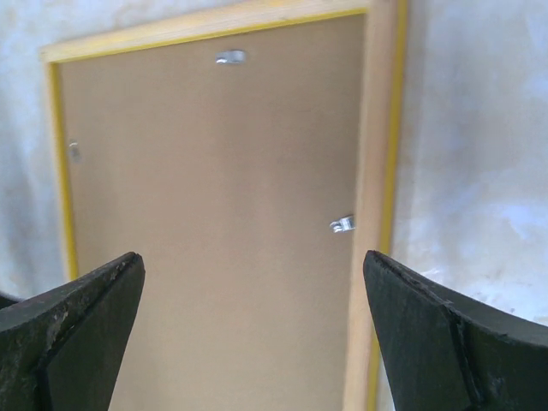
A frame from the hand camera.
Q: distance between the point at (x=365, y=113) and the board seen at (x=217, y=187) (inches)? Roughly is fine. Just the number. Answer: 5
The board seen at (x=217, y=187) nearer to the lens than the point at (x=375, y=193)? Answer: No
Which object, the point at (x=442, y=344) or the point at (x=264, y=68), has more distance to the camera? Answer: point at (x=264, y=68)
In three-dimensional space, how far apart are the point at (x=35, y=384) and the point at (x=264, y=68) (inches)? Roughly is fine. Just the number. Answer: 8
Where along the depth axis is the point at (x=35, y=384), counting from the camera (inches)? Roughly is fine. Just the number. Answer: 3
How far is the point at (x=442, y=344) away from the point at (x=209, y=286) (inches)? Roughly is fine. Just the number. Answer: 9
